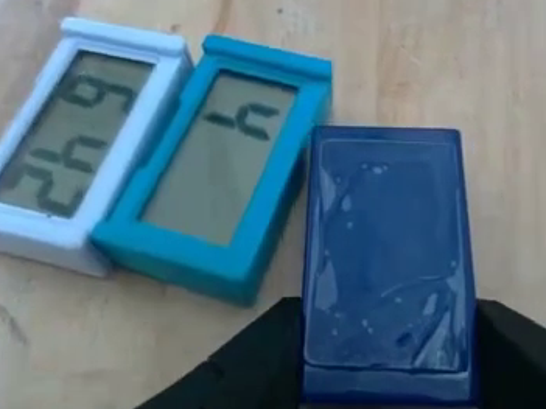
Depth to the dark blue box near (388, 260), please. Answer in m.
0.097 metres
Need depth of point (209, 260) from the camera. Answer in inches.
4.2 inches
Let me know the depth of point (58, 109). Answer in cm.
13.1 centimetres
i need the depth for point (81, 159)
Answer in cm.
12.3 centimetres
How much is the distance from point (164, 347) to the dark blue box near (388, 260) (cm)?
5.4 centimetres
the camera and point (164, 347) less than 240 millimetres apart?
yes
